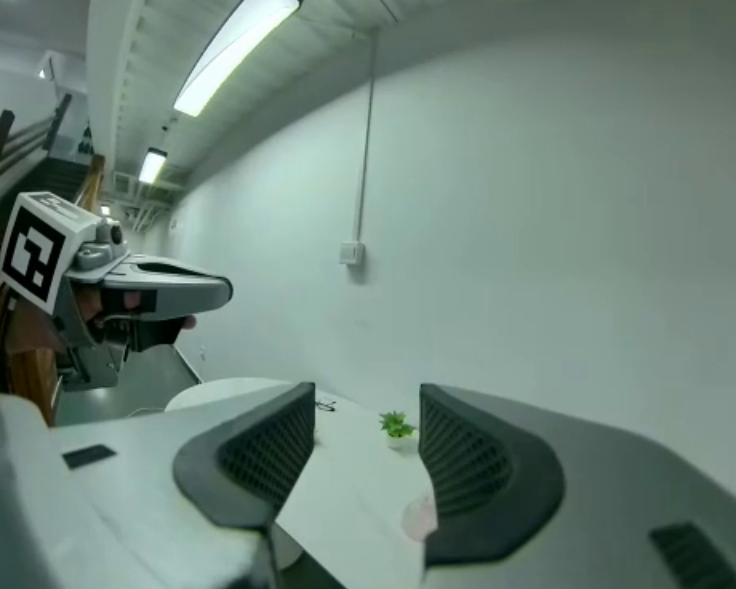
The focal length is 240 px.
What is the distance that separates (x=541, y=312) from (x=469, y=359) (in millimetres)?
243

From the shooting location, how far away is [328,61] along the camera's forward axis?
1070 mm

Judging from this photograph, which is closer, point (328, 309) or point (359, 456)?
point (359, 456)

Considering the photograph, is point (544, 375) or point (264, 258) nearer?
point (544, 375)

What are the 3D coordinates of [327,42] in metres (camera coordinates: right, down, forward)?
(-0.231, -1.461, 0.954)

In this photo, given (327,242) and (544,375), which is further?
(327,242)

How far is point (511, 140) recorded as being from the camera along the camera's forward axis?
593mm

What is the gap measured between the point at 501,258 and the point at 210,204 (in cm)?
241.5

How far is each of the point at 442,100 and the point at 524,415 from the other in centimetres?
101.4

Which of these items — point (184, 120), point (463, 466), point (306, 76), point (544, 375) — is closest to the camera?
point (463, 466)

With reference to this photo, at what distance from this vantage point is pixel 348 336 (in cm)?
95.5

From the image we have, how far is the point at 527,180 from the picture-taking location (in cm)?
58.1

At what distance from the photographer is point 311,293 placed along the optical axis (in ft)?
3.53

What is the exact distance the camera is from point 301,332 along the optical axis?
1.11 metres

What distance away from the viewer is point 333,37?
0.92 metres

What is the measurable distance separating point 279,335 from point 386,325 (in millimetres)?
646

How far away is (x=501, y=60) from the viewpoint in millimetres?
564

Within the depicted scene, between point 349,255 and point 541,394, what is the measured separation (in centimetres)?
76.6

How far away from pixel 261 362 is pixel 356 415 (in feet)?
2.46

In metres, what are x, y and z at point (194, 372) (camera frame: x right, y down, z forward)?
(-1.742, 0.835, 2.113)

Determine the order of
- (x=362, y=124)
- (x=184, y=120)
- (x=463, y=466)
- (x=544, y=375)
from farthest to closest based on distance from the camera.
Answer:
1. (x=184, y=120)
2. (x=362, y=124)
3. (x=544, y=375)
4. (x=463, y=466)

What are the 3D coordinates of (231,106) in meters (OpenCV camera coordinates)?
(-1.149, -1.541, 1.476)

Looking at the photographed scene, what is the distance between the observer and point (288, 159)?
122.0 centimetres
